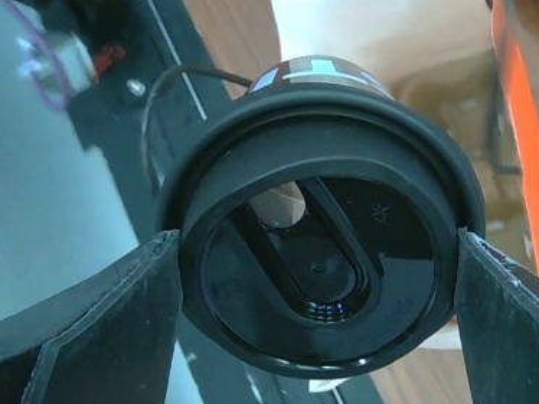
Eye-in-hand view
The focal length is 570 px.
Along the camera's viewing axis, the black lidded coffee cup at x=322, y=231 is 14.5cm out.
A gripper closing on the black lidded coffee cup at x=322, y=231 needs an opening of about 7.8cm.
